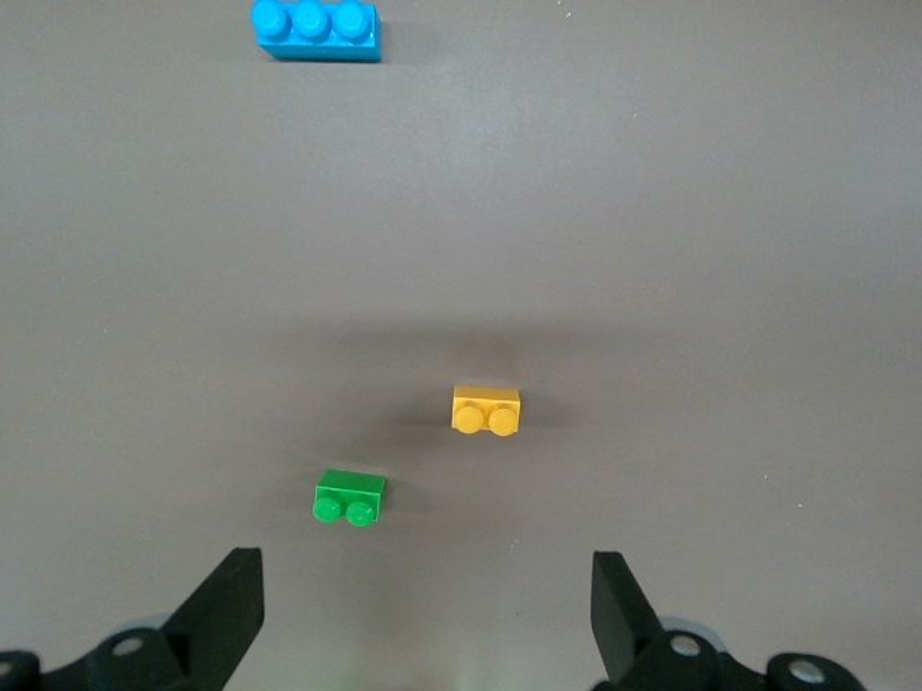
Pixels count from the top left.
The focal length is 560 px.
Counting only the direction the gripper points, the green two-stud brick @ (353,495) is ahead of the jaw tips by 36.4 cm.
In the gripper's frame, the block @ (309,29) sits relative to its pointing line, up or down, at 28.9 cm up.
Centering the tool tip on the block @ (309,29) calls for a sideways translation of 11.2 cm left.
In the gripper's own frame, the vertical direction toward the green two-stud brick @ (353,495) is down.
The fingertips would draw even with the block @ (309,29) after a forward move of 29.3 cm.
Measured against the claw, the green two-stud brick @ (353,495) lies left.
